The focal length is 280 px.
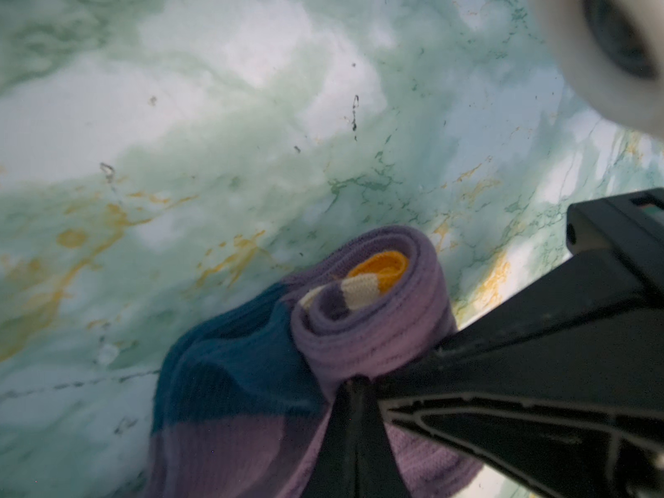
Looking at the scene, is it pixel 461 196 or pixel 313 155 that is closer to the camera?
pixel 313 155

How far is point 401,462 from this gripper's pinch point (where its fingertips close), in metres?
0.035

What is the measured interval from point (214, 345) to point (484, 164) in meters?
0.136

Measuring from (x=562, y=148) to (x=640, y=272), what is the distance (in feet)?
0.448

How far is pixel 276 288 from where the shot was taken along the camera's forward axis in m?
0.095

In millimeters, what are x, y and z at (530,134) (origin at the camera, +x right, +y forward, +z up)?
(112, 146, 60)

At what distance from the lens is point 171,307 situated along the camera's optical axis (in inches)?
3.33

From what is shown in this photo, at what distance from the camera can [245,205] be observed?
89 millimetres

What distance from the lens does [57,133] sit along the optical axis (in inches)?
2.71

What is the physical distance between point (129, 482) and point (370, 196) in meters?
0.109

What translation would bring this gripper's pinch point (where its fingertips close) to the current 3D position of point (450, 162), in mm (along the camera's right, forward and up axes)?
(48, 26, 82)

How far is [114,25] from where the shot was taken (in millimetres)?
70

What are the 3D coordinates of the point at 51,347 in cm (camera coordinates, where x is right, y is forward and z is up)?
(-6.8, 7.5, -2.2)

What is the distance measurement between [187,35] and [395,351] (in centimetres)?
10.2

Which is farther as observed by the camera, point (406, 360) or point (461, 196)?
point (461, 196)

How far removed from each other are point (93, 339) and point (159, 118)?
0.184 ft

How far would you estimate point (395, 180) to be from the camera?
111mm

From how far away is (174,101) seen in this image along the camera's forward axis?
7.7cm

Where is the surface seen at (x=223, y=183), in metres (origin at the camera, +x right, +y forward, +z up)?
(-0.032, 0.085, 0.019)

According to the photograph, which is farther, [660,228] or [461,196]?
[461,196]

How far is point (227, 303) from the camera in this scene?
91 millimetres

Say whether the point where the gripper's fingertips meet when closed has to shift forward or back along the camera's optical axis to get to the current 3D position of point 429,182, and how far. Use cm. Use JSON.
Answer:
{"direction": "forward", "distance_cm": 2.2}

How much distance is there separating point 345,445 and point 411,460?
0.179ft

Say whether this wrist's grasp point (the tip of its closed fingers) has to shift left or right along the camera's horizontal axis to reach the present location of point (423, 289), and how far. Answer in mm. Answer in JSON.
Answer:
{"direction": "right", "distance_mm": 20}

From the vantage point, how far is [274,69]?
8.6 cm
